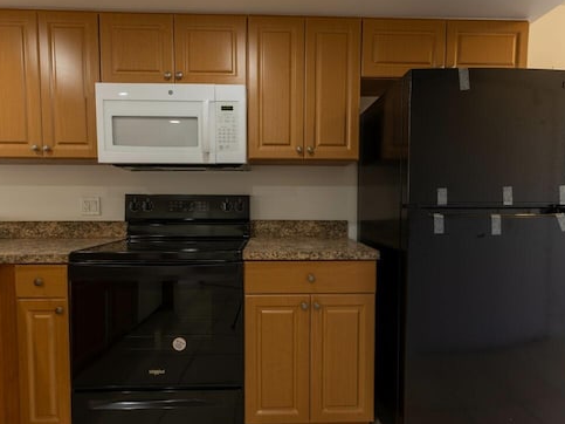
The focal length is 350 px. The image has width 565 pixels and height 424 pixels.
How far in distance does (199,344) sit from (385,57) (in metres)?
1.67

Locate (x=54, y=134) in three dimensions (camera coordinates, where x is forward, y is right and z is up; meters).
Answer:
(1.78, -1.16, 0.39)

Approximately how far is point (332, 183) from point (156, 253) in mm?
1133

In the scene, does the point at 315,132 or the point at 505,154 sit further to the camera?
the point at 315,132

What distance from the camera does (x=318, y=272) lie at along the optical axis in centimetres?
157

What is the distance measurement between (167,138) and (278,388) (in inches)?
50.8

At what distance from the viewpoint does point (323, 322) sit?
1.59 m

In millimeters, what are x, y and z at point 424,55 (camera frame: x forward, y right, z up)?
(1830, 732, 807)

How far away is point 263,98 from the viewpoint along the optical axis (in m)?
1.81

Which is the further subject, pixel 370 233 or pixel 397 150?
pixel 370 233

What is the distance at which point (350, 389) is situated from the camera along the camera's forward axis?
5.27 ft

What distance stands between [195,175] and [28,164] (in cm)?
99

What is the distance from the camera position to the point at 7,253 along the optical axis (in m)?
1.49

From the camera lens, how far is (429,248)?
54.9 inches

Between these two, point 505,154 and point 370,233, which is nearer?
point 505,154

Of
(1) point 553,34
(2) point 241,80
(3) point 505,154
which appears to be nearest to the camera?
(3) point 505,154

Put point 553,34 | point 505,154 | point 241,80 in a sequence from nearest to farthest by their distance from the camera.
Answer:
1. point 505,154
2. point 241,80
3. point 553,34

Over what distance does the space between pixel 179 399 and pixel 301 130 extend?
1.40 m

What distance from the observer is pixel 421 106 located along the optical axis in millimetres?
1366

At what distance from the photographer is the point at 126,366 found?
1529 millimetres

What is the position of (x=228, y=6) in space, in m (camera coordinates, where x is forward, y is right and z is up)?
(1.73, -0.26, 1.01)

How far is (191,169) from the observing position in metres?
2.05

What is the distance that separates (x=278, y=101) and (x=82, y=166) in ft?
4.10
